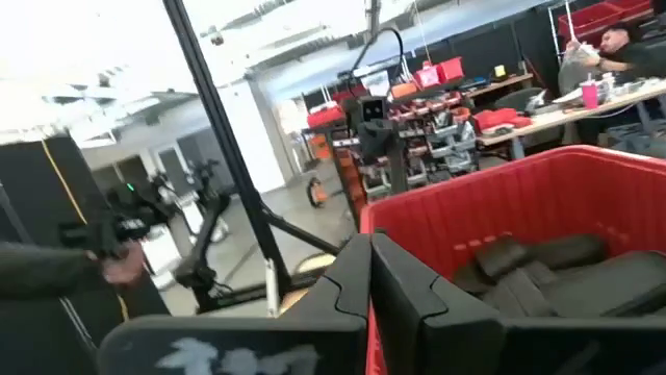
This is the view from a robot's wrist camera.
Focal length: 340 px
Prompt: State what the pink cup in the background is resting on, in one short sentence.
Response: The pink cup is on a long workbench.

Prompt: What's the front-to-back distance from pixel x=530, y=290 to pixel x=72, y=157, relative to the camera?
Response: Around 1.85 meters, I think.

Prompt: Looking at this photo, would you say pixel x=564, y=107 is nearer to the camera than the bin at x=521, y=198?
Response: no

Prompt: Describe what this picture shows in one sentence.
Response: A tilted view of a workshop shows a black gripper in front of a large red bin holding dark objects, with shelves, a workbench and a person in the background.

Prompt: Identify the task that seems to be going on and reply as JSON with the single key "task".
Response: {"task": "using a gripper to handle dark items in a container"}

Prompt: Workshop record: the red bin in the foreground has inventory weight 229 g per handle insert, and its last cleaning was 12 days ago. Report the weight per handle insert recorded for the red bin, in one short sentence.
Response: The recorded weight per handle insert is 229 g.

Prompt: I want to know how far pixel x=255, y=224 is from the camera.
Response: 0.86 meters, roughly.

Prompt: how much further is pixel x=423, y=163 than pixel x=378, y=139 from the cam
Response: 1.82 meters.

